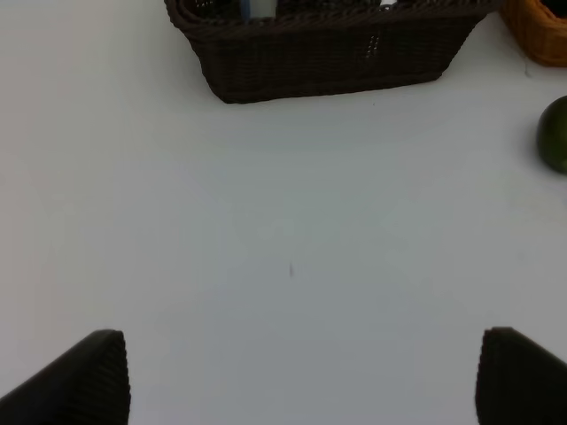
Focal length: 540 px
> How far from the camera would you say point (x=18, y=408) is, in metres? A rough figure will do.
0.09
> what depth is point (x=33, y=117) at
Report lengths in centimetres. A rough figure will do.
51
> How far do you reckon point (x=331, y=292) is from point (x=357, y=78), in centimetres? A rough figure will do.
23
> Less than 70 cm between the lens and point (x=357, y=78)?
Yes
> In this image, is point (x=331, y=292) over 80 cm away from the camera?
No
